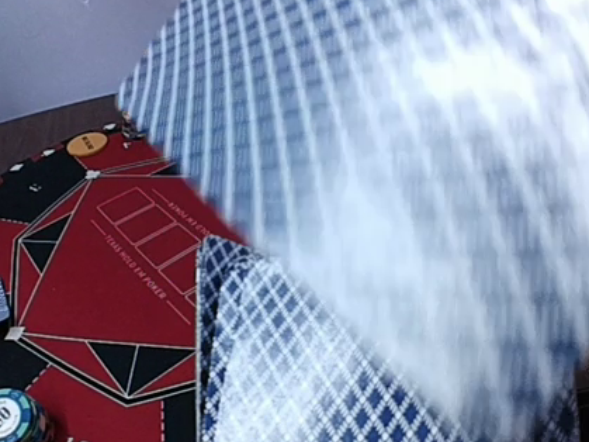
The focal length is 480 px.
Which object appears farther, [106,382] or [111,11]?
[111,11]

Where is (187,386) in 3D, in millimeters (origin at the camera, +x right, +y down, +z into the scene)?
(-69, 104, 286)

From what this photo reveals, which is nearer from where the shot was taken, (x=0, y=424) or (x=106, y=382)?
(x=0, y=424)

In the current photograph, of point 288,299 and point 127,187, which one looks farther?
point 127,187

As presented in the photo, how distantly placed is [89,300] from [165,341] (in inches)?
2.91

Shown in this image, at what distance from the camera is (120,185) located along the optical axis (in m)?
0.453

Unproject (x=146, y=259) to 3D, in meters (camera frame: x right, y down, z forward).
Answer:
(-0.119, 0.031, 0.373)

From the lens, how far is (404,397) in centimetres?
6.8

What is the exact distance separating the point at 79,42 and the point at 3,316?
0.470 meters

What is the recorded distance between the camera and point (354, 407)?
70 millimetres

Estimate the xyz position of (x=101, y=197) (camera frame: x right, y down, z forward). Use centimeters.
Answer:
(-18.6, -2.3, 43.5)

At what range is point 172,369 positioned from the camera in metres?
0.294

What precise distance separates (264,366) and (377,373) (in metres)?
0.021

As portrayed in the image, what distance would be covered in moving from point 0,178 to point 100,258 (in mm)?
204

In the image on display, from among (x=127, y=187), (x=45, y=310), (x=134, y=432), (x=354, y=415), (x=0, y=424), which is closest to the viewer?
(x=354, y=415)

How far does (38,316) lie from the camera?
321mm

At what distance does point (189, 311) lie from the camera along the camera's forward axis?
0.334m

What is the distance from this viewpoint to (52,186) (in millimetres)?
449

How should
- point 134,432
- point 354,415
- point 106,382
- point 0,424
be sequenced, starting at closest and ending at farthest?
point 354,415 < point 0,424 < point 134,432 < point 106,382

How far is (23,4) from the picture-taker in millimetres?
557

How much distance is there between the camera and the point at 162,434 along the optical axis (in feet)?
0.846

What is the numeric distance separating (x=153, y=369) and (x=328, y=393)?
0.251 metres

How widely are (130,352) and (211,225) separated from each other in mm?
141
